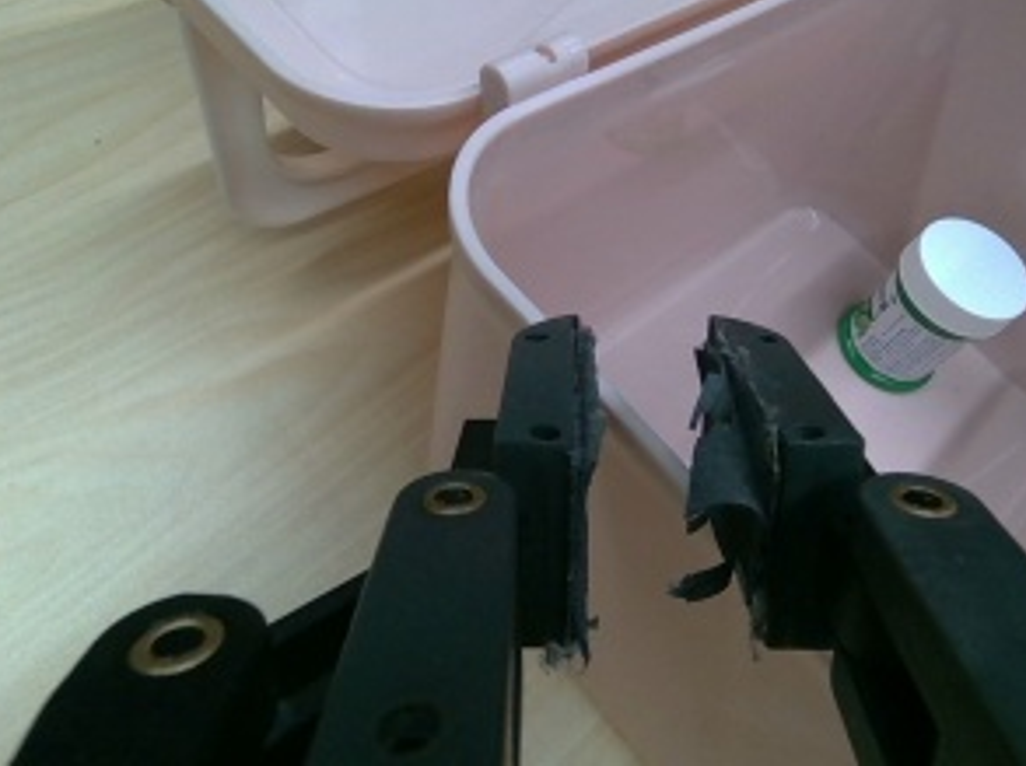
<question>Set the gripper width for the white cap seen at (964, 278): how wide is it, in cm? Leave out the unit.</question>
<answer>3.8</answer>
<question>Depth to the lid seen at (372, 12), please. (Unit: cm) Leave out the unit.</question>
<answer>19.2</answer>
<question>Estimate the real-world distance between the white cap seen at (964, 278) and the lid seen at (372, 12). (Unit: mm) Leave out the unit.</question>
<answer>193</answer>
